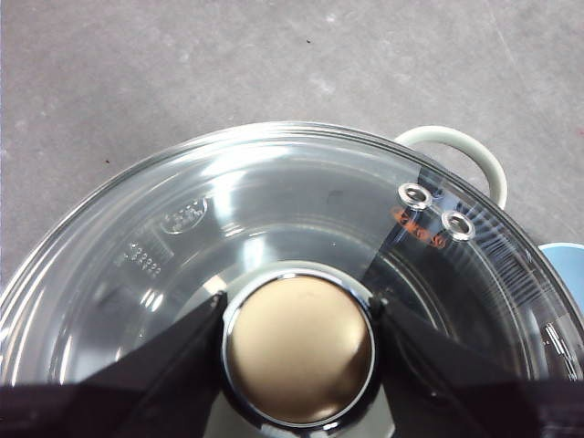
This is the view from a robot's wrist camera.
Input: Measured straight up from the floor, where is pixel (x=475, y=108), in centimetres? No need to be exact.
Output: 0 cm.
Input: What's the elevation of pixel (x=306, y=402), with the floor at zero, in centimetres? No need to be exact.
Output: 20 cm.
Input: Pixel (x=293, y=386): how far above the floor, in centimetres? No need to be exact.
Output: 20 cm.
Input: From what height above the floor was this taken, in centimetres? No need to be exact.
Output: 31 cm.
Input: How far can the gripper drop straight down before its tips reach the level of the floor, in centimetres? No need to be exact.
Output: 18 cm.
